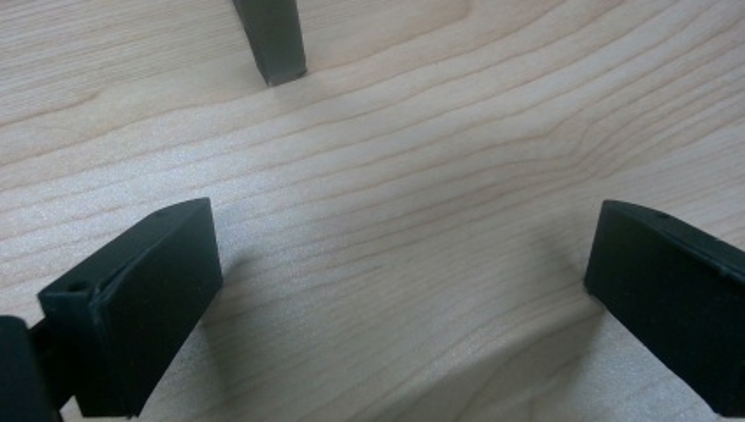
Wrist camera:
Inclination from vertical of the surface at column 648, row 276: 1°
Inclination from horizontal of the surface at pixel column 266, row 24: 87°
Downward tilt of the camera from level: 65°
